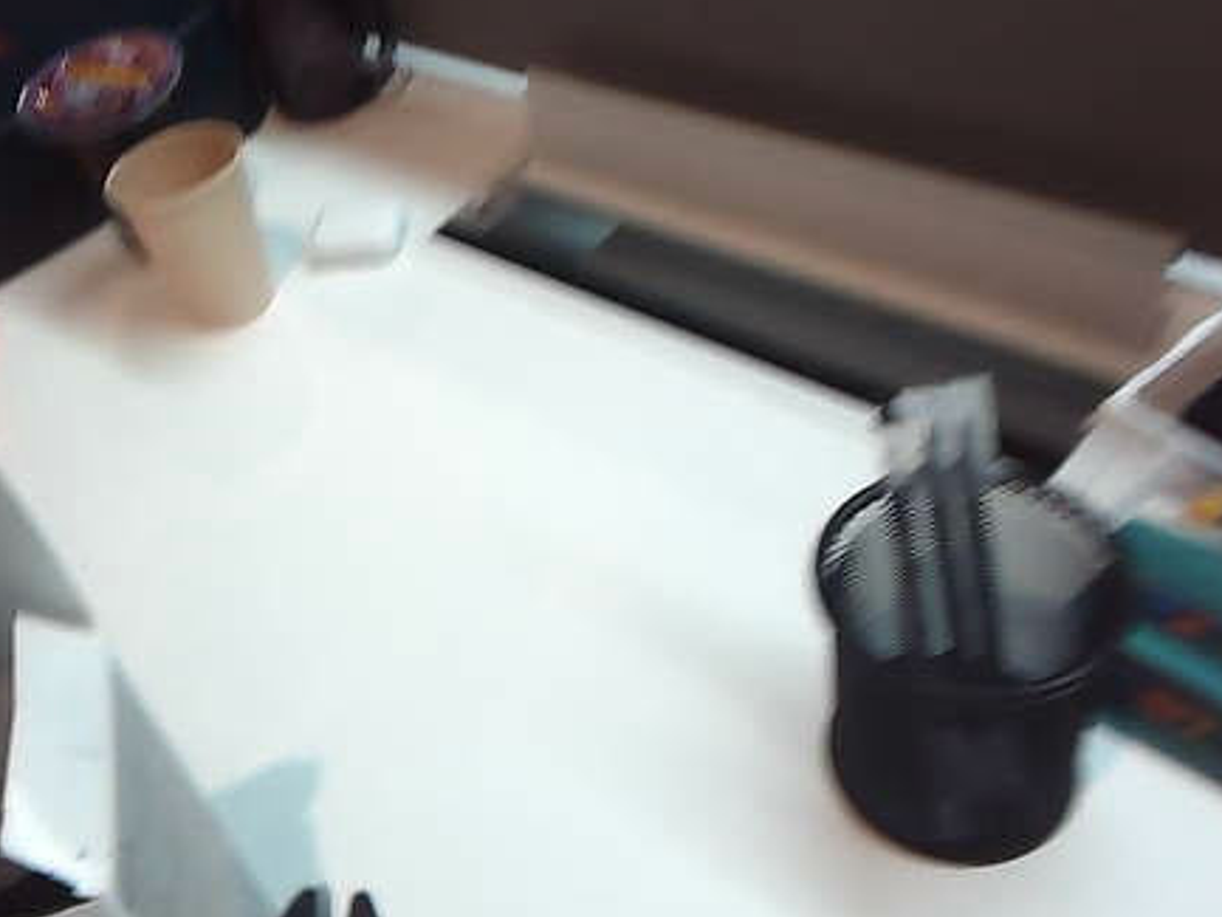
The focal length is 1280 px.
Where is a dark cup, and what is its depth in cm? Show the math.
Pixel: (955, 751)
Edges: (836, 675), (1101, 669)
Apparent size = √((1101 − 836)² + (675 − 669)²) = 265 px
Physical size ≈ 7.4 cm
Depth = focal length × physical size / apparent size = 1280 × 7.4 / 265 = 35.7 cm
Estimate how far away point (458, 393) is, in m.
0.646
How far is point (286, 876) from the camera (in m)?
0.471
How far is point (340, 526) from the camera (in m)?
0.595
